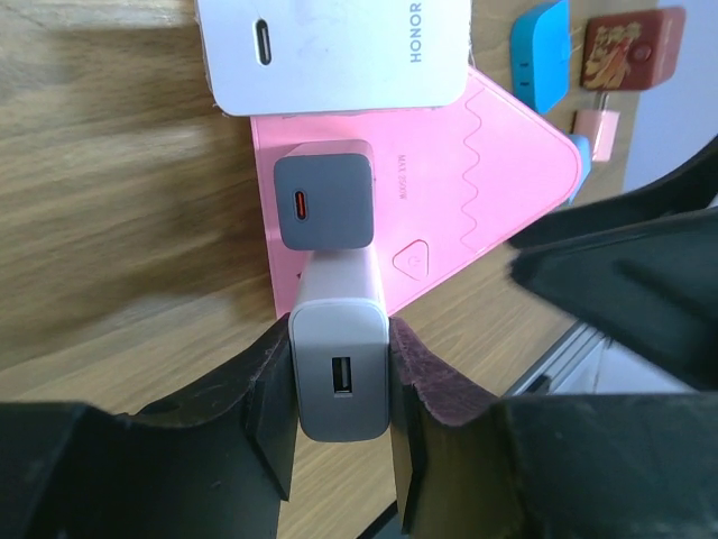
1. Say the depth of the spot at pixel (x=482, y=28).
260 millimeters
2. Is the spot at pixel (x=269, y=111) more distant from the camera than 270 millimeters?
nope
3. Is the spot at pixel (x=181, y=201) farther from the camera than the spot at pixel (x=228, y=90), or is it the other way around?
the spot at pixel (x=181, y=201)
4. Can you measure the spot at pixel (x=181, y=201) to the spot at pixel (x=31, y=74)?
56 millimeters
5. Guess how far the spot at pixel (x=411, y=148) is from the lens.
147 millimeters
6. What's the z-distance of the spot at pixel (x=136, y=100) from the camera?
142 millimeters
